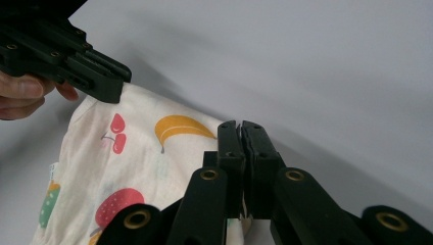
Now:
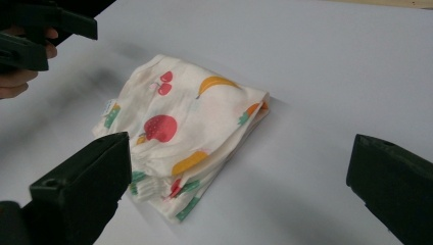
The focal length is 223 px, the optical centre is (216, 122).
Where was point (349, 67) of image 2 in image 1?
[402, 34]
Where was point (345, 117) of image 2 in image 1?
[397, 106]
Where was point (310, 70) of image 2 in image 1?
[344, 42]
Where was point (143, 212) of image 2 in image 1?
hidden
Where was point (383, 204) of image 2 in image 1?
on the gripper
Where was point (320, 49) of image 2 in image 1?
[357, 12]
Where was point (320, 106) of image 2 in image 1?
[358, 91]
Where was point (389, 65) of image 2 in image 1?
out of view
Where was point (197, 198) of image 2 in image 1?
hidden
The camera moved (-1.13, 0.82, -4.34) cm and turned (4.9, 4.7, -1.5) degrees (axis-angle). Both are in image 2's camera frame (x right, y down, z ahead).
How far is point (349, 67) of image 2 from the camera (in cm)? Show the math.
Match in image 1: (402, 34)
Lens distortion: small
With the camera's turn undone = (402, 34) rotated by (-4.9, -4.7, 1.5) degrees = (370, 64)
Parallax in x = 370 - 349 = 21 px
Pixels from centre = 370 - 216 = 154 px
Depth = (focal length × move right - pixels from centre × move ahead) / parallax = (223 × (-1.13) - 154 × (-4.34)) / 21 = (-251.99 - (-668.36)) / 21 = 416.37 / 21 = 19.8 cm
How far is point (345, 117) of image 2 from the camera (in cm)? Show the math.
Match in image 1: (397, 106)
Lens distortion: small
With the camera's turn undone = (397, 106) rotated by (-4.9, -4.7, 1.5) degrees = (368, 130)
Parallax in x = 368 - 345 = 23 px
Pixels from centre = 368 - 216 = 152 px
Depth = (focal length × move right - pixels from centre × move ahead) / parallax = (223 × (-1.13) - 152 × (-4.34)) / 23 = (-251.99 - (-659.68)) / 23 = 407.69 / 23 = 17.7 cm
